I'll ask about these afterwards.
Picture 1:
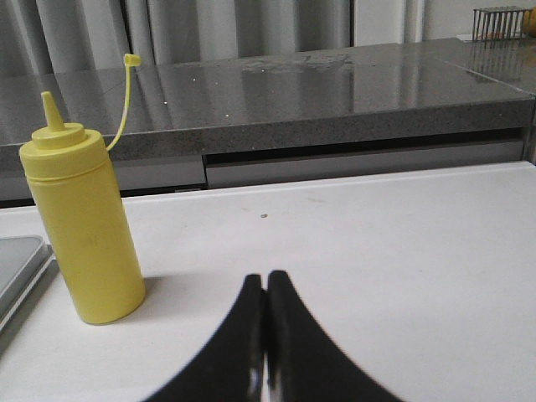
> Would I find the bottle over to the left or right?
left
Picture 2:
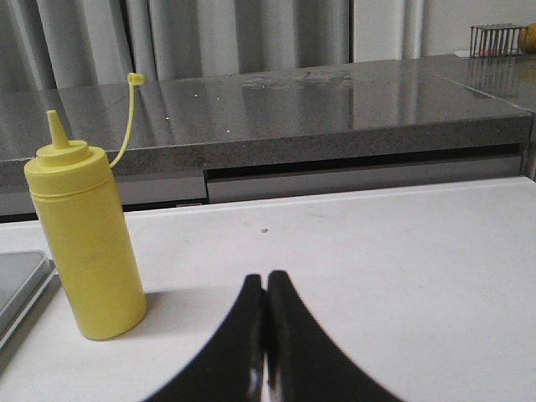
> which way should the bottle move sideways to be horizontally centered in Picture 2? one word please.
right
